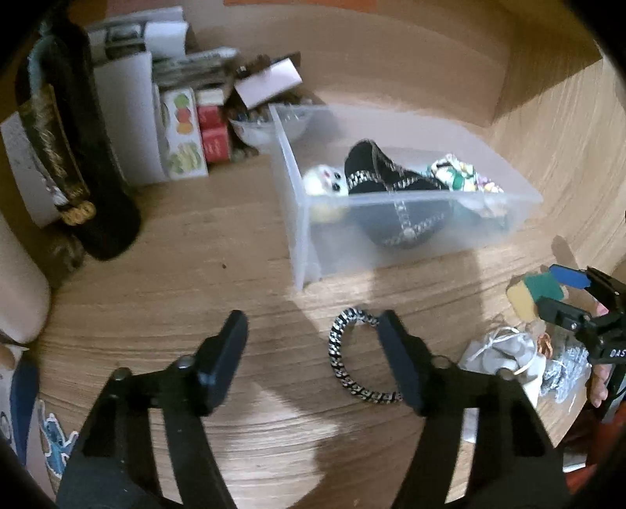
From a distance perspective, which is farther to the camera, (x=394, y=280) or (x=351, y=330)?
(x=394, y=280)

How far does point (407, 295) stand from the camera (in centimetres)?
16.7

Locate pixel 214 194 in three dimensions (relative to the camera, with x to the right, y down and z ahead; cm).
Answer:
(-9.9, -6.0, 22.9)

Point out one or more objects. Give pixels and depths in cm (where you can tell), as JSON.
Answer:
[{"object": "white pouch", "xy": [500, 348], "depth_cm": 12.3}, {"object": "clear plastic bin", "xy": [391, 231]}, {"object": "black chain bag", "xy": [375, 172]}, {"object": "dark bottle", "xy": [74, 157]}, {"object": "white plush toy", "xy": [324, 183], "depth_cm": 17.6}, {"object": "black-and-white hair tie", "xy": [348, 360]}]

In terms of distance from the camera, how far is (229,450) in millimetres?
94

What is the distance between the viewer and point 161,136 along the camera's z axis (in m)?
0.20

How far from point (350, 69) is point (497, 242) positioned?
1.005 ft

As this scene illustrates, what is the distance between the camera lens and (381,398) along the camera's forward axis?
118mm

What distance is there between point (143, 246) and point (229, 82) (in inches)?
7.44

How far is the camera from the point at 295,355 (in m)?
0.14

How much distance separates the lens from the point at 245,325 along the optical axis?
0.10 m

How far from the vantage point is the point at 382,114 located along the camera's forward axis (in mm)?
228

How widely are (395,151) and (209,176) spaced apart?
22.8cm

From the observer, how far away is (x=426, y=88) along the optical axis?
307mm

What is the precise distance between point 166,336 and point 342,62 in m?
0.39

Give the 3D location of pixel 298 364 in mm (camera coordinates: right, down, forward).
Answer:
(-8, 66, 133)

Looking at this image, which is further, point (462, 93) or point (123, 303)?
point (462, 93)

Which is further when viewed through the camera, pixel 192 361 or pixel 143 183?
pixel 143 183
